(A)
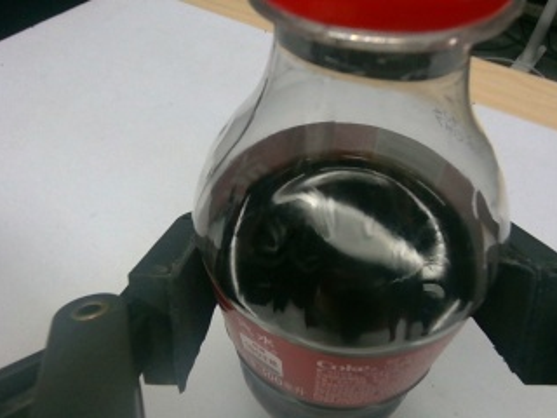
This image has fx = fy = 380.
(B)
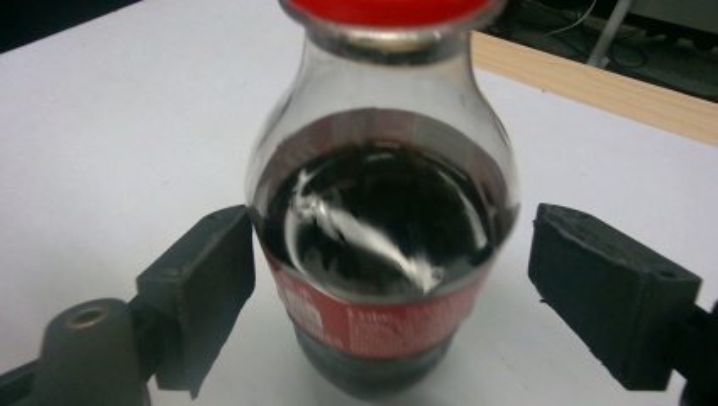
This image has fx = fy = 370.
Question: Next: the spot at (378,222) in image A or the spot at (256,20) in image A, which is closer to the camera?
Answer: the spot at (378,222) in image A

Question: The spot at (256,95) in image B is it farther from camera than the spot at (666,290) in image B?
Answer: yes

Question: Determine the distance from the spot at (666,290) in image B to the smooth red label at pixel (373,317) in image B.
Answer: roughly 53 mm

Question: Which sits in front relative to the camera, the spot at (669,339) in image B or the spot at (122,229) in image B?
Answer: the spot at (669,339) in image B

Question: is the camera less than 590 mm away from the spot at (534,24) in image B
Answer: no

